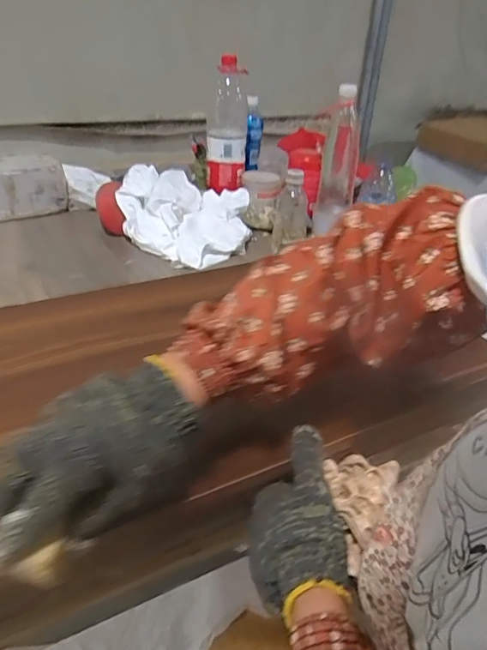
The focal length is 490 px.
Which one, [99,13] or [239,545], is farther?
[99,13]

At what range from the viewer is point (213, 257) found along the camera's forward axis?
878mm

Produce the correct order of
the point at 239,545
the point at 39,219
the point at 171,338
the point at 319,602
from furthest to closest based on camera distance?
1. the point at 39,219
2. the point at 171,338
3. the point at 239,545
4. the point at 319,602

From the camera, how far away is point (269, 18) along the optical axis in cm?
152.8

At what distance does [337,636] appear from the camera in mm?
293

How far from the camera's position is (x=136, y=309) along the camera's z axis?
1.911ft

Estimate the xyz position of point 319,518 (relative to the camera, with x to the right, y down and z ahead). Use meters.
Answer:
(0.054, 0.138, 0.348)

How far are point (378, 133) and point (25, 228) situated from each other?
1365 millimetres

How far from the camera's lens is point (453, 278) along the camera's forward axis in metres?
0.300

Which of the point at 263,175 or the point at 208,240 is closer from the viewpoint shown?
the point at 208,240

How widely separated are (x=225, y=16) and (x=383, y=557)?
63.44 inches

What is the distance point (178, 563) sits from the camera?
0.434 meters

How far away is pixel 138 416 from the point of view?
30.1 cm

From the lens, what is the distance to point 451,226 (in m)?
0.306

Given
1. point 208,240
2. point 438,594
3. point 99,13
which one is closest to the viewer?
point 438,594

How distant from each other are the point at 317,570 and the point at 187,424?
0.131 metres

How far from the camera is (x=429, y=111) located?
1.846 metres

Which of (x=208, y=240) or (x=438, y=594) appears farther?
(x=208, y=240)

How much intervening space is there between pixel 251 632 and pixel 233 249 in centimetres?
85.1

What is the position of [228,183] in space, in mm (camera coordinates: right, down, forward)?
(-33, -310, 1070)

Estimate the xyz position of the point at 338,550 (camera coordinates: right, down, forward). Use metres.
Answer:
(0.066, 0.156, 0.337)

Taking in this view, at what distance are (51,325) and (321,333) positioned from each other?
0.341 m

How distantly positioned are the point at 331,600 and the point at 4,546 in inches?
8.21
